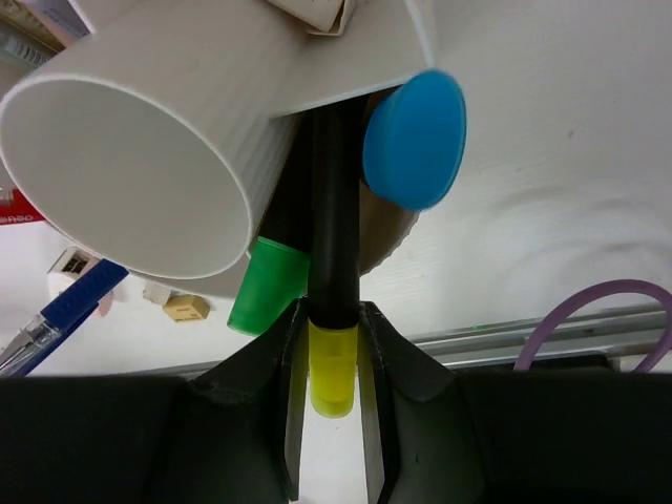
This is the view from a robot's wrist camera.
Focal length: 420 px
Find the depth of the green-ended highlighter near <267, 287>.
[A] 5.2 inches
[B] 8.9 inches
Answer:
[A]
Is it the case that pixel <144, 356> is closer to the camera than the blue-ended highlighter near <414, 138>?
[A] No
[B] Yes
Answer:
[A]
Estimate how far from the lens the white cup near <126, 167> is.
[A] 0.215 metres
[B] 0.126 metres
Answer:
[B]
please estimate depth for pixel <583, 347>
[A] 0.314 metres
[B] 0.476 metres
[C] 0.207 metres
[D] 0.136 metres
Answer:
[A]
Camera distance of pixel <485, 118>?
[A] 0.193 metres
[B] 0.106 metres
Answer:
[A]
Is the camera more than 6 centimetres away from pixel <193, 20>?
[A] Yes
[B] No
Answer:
[A]
